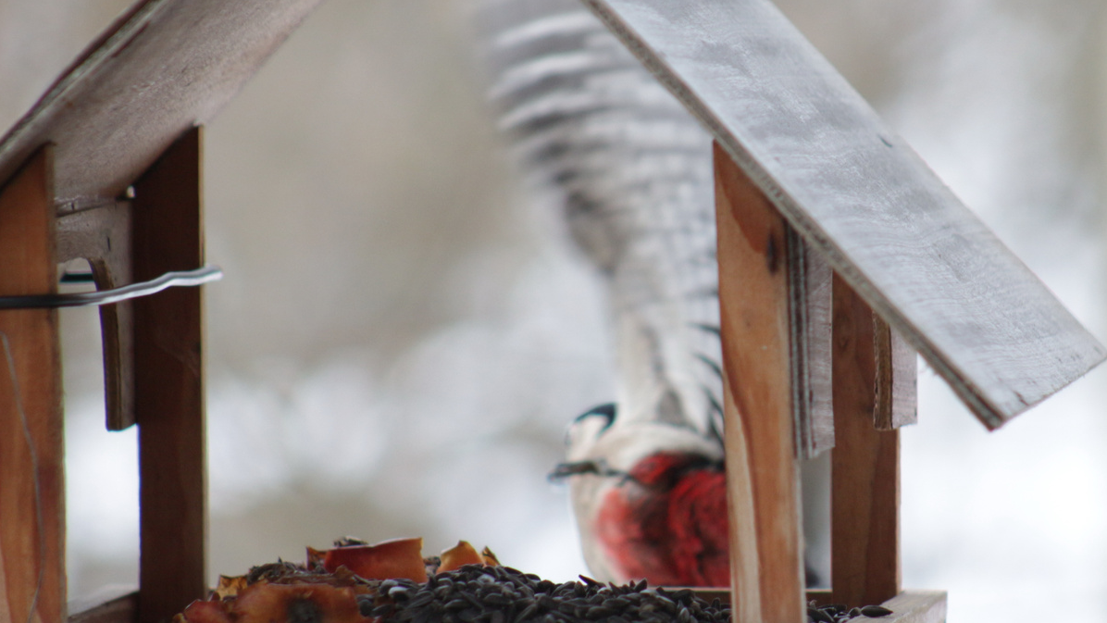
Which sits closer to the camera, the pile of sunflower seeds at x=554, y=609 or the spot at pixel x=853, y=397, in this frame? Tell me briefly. Pretty sure it's the pile of sunflower seeds at x=554, y=609.
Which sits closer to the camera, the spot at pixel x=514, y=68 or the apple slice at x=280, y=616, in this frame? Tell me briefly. Pretty sure it's the apple slice at x=280, y=616.
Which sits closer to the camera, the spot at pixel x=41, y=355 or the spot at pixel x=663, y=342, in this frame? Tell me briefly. Pretty sure it's the spot at pixel x=41, y=355.
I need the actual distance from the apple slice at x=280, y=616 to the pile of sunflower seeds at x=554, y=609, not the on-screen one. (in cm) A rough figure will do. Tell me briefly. Best guess: 9 centimetres.
